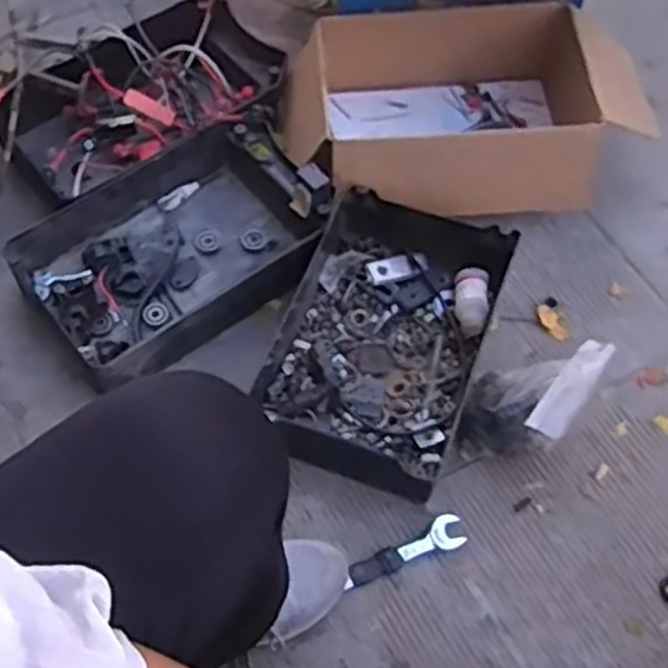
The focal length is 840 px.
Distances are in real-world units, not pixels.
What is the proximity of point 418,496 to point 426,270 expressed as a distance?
0.946 feet

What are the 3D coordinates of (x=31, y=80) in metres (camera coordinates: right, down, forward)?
(-0.396, -0.327, 1.106)

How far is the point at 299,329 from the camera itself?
99.7 cm

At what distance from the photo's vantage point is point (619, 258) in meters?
1.090

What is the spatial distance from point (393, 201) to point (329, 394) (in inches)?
10.41

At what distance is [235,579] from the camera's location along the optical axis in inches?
17.22

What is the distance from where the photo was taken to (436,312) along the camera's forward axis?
101.3 cm

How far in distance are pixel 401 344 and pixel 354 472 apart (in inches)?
6.48

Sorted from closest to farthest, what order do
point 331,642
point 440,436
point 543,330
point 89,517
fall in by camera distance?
point 89,517 < point 331,642 < point 440,436 < point 543,330

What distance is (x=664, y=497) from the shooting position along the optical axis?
918mm

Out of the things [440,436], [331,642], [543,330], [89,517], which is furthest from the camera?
[543,330]

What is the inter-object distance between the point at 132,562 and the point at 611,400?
714 millimetres

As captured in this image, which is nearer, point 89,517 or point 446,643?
point 89,517

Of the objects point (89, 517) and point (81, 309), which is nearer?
point (89, 517)

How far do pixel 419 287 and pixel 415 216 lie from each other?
0.274 ft

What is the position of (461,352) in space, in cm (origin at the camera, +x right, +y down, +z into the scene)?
(14.2, 2.5, 98.3)

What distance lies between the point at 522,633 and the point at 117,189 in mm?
682

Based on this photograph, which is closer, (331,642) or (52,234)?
(331,642)

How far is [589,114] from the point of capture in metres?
1.046

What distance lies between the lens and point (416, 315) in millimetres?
1011

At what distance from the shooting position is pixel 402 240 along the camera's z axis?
104.7 cm

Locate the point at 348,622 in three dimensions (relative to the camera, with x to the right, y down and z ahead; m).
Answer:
(0.014, 0.290, 0.824)

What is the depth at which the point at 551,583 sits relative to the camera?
863mm
